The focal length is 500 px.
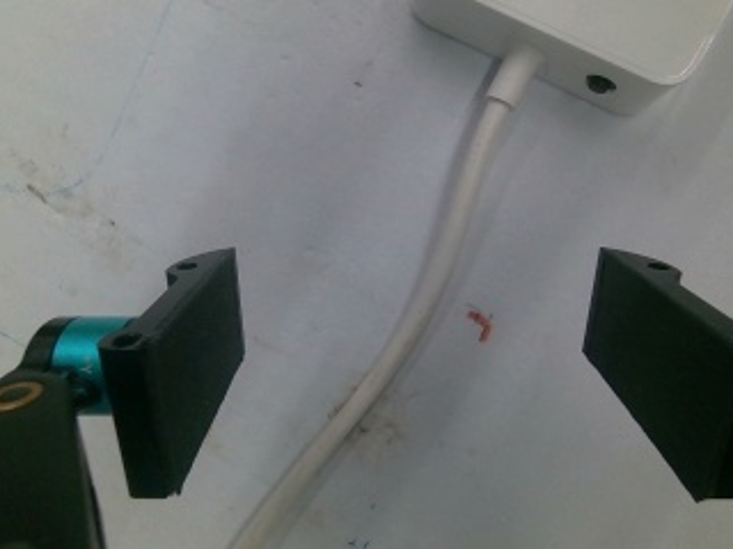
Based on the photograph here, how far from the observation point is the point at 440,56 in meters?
0.168

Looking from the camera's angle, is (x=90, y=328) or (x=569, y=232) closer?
(x=90, y=328)

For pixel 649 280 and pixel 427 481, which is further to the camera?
pixel 427 481

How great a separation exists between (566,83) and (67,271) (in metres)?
0.191

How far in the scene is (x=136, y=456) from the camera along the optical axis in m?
0.075

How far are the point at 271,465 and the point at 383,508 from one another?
4.4 cm

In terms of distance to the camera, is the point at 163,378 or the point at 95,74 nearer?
the point at 163,378

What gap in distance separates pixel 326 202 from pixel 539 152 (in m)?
0.074

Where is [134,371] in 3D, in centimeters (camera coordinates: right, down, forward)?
(-3.3, 1.4, 7.0)

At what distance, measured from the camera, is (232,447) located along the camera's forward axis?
0.607 feet

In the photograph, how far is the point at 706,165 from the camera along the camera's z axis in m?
0.159

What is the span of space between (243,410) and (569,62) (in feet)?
0.520

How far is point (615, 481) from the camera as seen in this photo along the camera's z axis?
16.8 cm

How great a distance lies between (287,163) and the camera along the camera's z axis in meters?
0.177

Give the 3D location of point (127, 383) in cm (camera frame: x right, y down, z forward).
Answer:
(-3.4, 1.6, 7.1)

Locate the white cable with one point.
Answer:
(424, 309)

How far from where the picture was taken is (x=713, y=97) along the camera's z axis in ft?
0.518

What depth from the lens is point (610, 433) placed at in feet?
0.550
